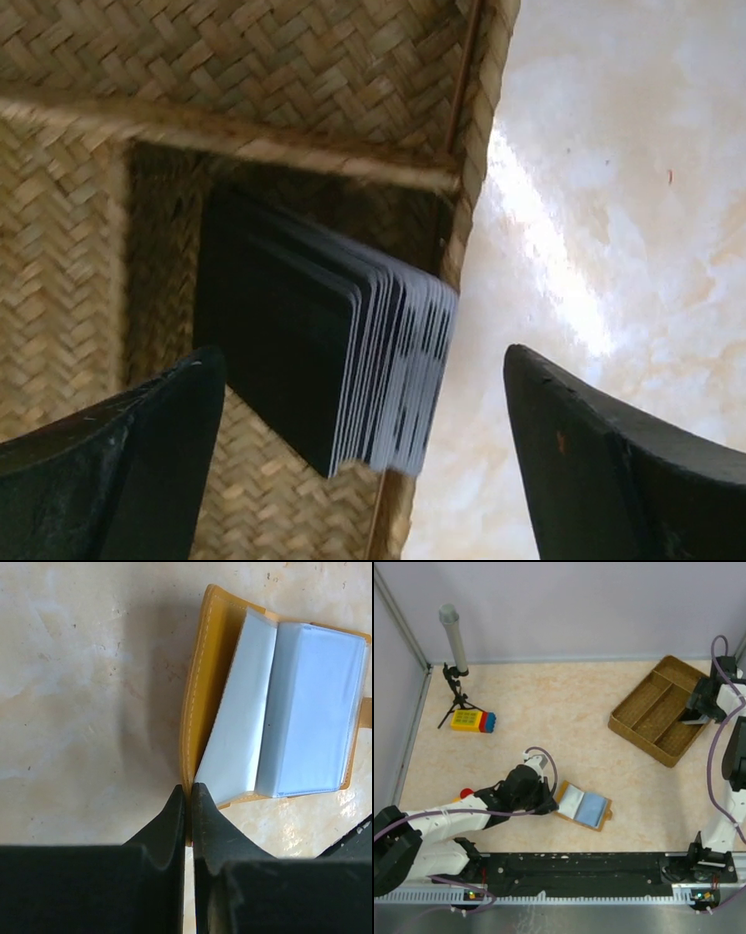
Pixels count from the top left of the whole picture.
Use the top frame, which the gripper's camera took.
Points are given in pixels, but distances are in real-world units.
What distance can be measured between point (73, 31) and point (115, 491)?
15.0 centimetres

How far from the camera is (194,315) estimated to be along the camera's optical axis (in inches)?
7.41

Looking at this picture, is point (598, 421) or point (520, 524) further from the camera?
point (520, 524)

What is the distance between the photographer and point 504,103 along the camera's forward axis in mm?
177

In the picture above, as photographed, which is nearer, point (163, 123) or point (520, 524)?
point (163, 123)

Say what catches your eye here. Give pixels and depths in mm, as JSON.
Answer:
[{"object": "cards", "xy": [285, 340], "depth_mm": 147}]

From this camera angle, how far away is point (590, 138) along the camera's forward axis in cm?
18.0

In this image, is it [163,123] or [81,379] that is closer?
[163,123]

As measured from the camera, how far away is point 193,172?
178 millimetres

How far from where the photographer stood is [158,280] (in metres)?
0.19

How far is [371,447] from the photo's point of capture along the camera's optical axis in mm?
138

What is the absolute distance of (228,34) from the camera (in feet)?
0.55

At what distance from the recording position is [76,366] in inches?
8.10

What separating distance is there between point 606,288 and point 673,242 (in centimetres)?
2.8

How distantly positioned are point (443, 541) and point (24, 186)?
8.37 inches

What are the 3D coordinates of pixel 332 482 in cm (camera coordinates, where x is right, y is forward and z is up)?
(-1.6, 22.0, -8.3)

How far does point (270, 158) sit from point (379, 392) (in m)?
0.06

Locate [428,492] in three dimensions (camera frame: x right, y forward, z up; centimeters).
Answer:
(2.3, 22.5, -8.9)
